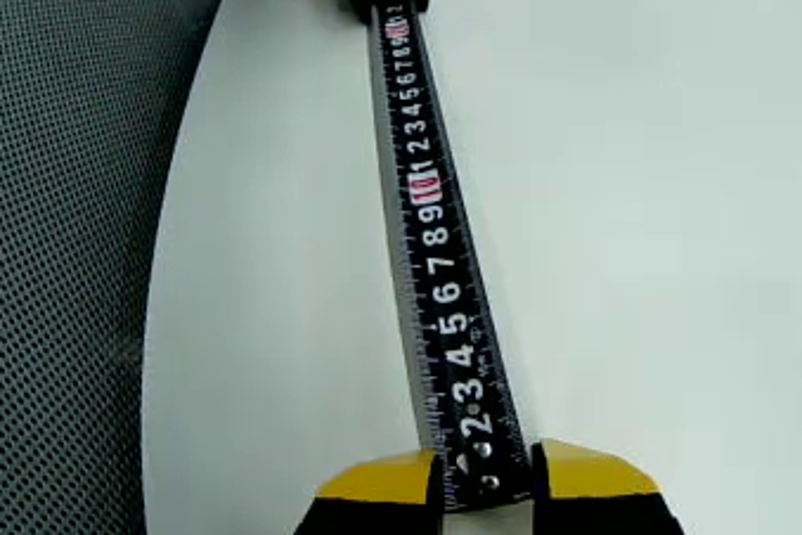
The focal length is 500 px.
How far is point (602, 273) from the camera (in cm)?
15.9
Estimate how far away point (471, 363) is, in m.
0.137
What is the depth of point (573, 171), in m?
0.182
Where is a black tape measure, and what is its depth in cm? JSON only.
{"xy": [471, 427], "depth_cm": 12.6}
